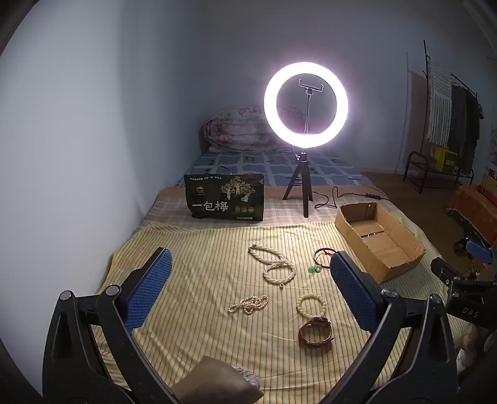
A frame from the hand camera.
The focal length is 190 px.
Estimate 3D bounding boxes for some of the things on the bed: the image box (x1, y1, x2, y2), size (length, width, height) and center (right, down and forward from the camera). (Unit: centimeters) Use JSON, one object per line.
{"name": "brown leather watch", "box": [299, 317, 334, 347], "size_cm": [6.4, 6.0, 2.5], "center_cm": [12.2, 23.3, 26.4]}

